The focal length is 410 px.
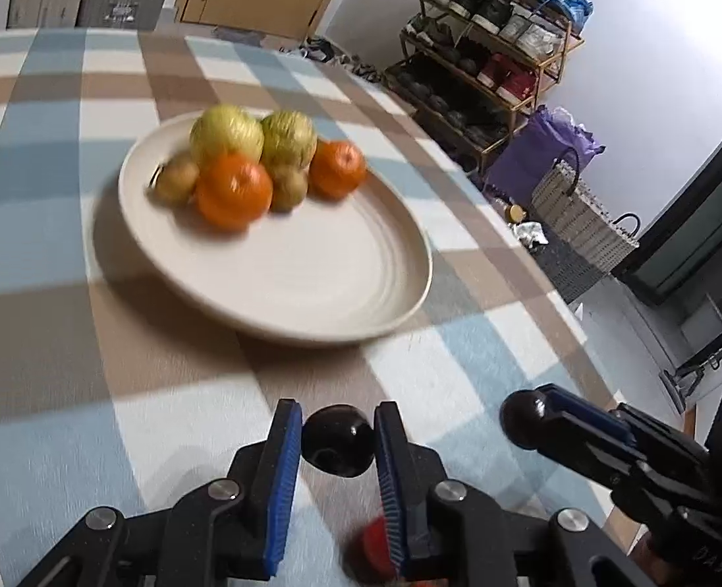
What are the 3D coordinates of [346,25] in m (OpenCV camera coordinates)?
(-0.065, -1.704, 2.167)

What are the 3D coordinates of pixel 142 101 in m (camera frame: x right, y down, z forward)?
(-0.201, -0.182, 0.308)

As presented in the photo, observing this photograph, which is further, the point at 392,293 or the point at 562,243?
the point at 562,243

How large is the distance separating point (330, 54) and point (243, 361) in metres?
2.435

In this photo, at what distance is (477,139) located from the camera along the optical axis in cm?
165.3

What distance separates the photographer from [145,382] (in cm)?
16.6

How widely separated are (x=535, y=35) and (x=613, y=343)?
1494mm

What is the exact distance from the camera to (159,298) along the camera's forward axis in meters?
0.198

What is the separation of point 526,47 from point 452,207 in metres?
1.378

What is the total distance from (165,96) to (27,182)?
183 millimetres

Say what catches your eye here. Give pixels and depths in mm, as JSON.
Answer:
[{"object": "shoe rack", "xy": [493, 47], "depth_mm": 1518}, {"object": "small dark round fruit", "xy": [338, 452], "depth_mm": 122}]

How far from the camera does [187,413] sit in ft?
0.551

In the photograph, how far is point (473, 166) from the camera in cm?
173.4

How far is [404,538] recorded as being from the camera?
68 millimetres

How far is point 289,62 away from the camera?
0.548 meters

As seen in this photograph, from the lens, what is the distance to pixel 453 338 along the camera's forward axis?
29.8 centimetres

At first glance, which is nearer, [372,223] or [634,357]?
[372,223]

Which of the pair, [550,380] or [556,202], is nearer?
[550,380]
